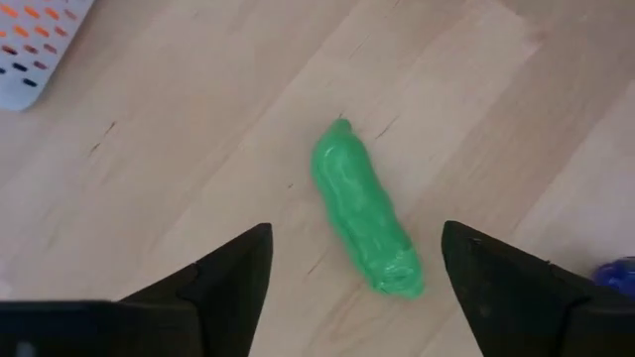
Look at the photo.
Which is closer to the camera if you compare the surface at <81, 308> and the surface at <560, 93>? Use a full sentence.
Of the surface at <81, 308> and the surface at <560, 93>, the shallower in depth is the surface at <81, 308>.

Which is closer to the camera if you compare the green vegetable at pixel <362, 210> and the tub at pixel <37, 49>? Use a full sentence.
Of the green vegetable at pixel <362, 210> and the tub at pixel <37, 49>, the shallower in depth is the green vegetable.

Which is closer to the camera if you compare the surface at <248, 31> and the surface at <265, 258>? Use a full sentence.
Of the surface at <248, 31> and the surface at <265, 258>, the shallower in depth is the surface at <265, 258>.

